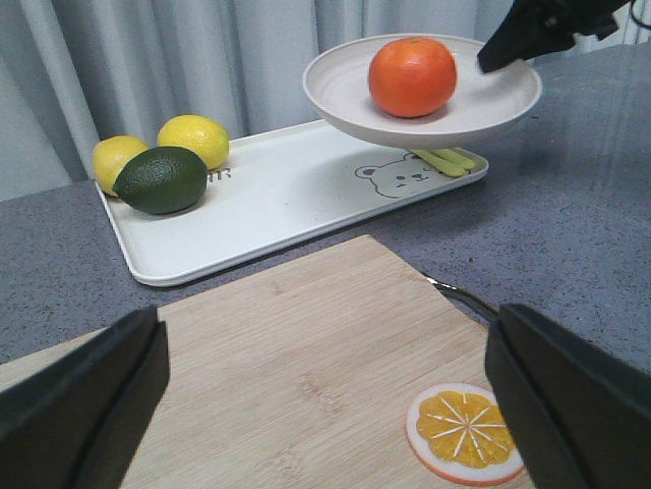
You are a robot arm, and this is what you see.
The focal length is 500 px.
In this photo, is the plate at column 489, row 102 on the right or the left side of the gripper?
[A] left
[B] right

B

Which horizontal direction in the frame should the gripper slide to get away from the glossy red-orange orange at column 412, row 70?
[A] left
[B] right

A

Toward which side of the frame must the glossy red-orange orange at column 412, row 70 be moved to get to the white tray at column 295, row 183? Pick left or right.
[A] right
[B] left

B

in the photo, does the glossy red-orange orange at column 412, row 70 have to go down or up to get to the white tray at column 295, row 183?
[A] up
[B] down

B

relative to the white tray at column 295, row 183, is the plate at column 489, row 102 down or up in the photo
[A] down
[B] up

B

